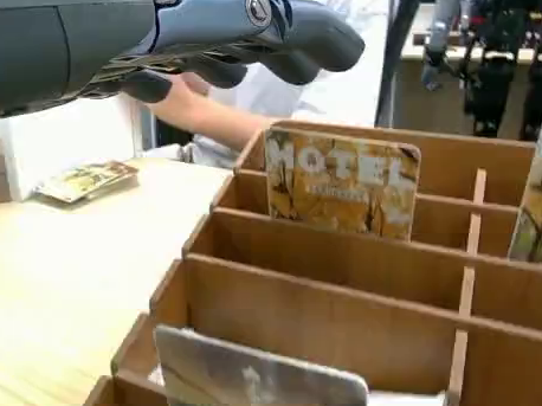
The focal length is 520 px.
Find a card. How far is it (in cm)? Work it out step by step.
Position in the image: (342, 178)
Edge pixels: (268, 173), (416, 193)
Size in pixels = sqrt((416 - 268)^2 + (193 - 173)^2) = 149 px
True size: about 5.2 cm
Depth = focal length * true size / size in pixels = 520 * 5.2 / 149 = 18.1 cm
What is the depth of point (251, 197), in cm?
22.2
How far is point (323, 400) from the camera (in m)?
0.112
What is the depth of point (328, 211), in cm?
18.8
